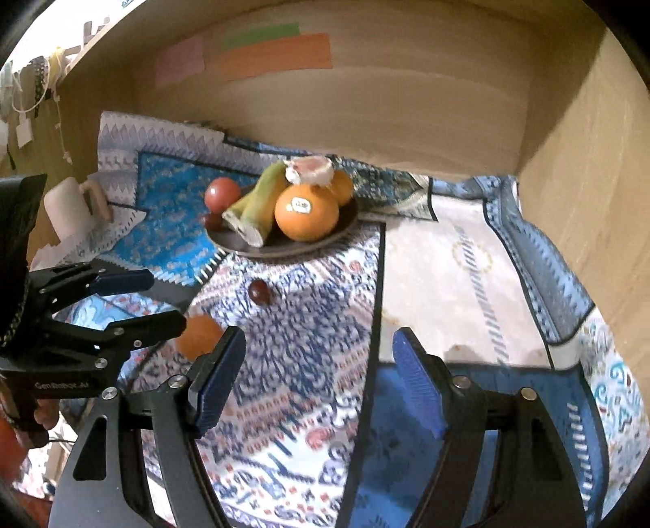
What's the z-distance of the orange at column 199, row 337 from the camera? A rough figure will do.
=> ~16cm
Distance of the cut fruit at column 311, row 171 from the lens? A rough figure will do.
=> ~22cm
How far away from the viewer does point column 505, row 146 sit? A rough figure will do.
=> ~28cm
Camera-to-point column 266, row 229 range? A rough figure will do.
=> ~25cm
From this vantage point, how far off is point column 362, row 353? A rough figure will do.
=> ~17cm
